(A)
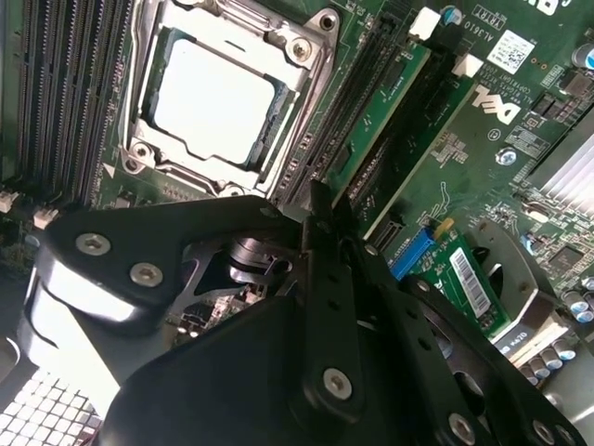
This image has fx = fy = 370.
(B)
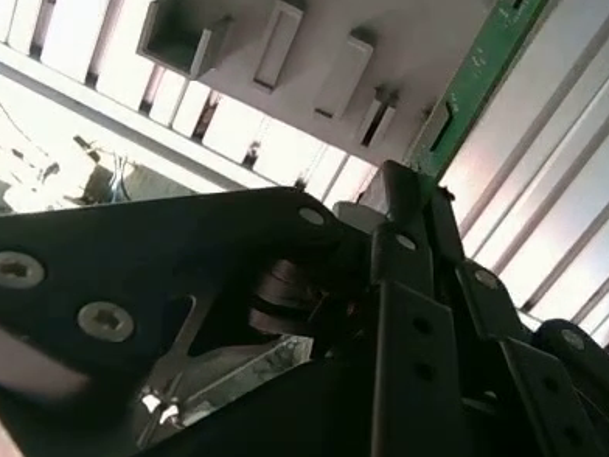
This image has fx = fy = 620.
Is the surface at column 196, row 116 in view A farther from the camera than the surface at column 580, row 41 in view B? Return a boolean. false
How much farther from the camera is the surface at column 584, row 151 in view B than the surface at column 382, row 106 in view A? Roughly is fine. 26 cm
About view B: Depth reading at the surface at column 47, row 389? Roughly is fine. 7 cm
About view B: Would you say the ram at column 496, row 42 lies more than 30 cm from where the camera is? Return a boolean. false
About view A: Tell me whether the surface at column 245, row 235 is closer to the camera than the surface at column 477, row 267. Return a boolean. true
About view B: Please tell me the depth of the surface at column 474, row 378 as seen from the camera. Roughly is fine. 11 cm
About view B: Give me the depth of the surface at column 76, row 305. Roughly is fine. 8 cm
